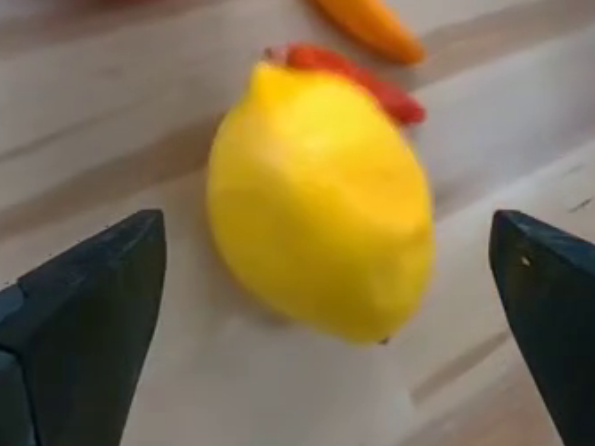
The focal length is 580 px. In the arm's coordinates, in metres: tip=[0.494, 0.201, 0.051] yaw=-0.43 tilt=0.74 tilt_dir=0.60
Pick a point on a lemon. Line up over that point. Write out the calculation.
Lemon: pixel (318, 208)
Where the gripper would land: (307, 245)
Offset right in the image ≈ 0.001 m
Offset up in the image ≈ 0.007 m
Image right, in the arm's axes = (cos(yaw), sin(yaw)) = (cos(-0.43), sin(-0.43)) = (0.909, -0.417)
Image up, in the arm's axes = (-sin(yaw), cos(yaw)) = (0.417, 0.909)
Move = offset right · image right + offset up · image up = 0.001 · (0.909, -0.417) + 0.007 · (0.417, 0.909) = (0.004, 0.006) m
New position = tip + move = (0.494, 0.201) + (0.004, 0.006) = (0.498, 0.207) m
Length of the move = √(0.004² + 0.006²) = 0.007 m
Lined up before the move (within 0.02 m)? 0.007 < 0.02, so yes
